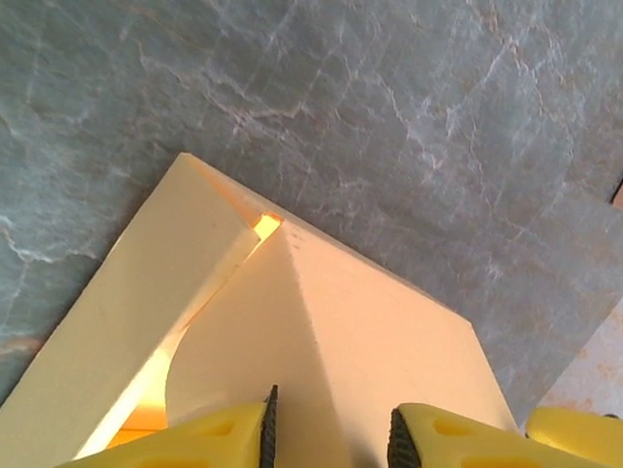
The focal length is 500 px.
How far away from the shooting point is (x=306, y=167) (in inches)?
7.11

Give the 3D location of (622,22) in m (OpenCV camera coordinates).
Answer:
(0.174, -0.118, 0.274)

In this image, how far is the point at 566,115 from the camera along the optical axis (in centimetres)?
28.4

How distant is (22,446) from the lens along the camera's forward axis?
0.449 ft

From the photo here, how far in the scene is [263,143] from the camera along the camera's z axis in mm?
164

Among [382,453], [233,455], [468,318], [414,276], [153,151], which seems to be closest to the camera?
[233,455]

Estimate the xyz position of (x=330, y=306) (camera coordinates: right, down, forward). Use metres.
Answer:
(0.004, 0.016, 0.112)

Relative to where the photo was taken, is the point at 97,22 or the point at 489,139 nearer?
the point at 97,22

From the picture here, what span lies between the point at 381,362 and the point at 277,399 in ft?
0.103

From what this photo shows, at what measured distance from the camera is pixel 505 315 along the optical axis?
37.7 centimetres

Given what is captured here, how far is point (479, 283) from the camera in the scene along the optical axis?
319 millimetres

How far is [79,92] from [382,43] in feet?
0.333

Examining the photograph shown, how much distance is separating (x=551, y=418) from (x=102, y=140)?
0.175 meters

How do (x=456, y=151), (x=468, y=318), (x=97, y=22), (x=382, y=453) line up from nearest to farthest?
(x=382, y=453), (x=97, y=22), (x=456, y=151), (x=468, y=318)

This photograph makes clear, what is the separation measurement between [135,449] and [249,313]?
42 millimetres

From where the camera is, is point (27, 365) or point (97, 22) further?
point (27, 365)

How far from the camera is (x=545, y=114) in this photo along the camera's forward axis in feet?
0.883

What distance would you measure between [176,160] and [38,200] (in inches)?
1.44

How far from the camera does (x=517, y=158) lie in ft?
0.894

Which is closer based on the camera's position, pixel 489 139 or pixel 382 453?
pixel 382 453

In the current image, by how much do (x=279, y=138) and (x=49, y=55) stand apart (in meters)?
0.072

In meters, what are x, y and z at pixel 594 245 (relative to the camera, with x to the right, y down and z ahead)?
(0.249, 0.010, 0.432)

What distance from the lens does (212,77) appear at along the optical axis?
14.2 cm
